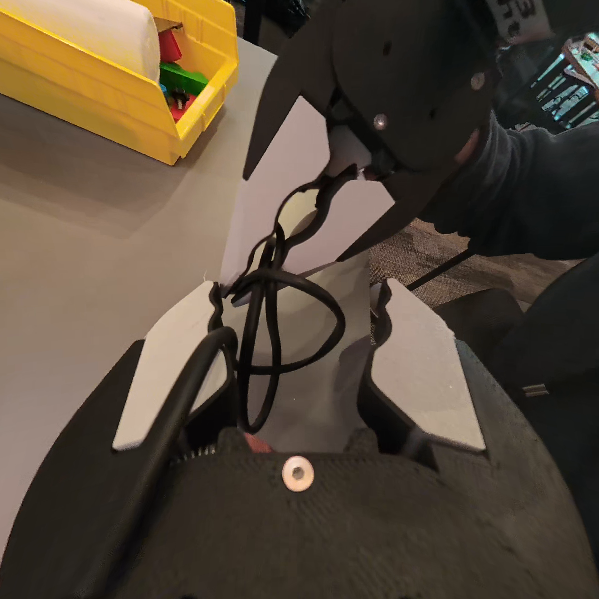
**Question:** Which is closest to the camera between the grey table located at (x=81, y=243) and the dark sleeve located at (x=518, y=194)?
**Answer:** The grey table, it seems.

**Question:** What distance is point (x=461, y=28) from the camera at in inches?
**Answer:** Around 3.8 inches.

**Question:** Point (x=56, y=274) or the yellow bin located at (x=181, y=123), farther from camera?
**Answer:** That would be the yellow bin located at (x=181, y=123).

